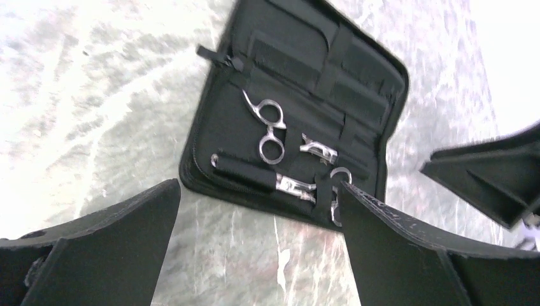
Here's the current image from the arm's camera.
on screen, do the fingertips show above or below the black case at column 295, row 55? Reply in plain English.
In the shot, the fingertips are below the black case at column 295, row 55.
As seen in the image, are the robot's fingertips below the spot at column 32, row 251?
No.
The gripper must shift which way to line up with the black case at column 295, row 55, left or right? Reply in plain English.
In the photo, the black case at column 295, row 55 is found to the right of the gripper.
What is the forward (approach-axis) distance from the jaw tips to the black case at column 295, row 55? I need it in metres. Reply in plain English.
Along the tool axis, the black case at column 295, row 55 sits beyond the tool tip by 0.155 metres.
